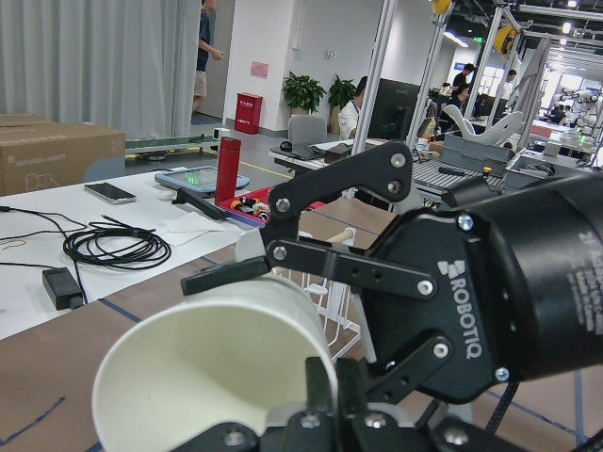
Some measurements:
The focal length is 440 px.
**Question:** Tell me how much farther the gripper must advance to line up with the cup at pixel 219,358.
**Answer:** 4.5 cm

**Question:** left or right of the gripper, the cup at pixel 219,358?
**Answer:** left

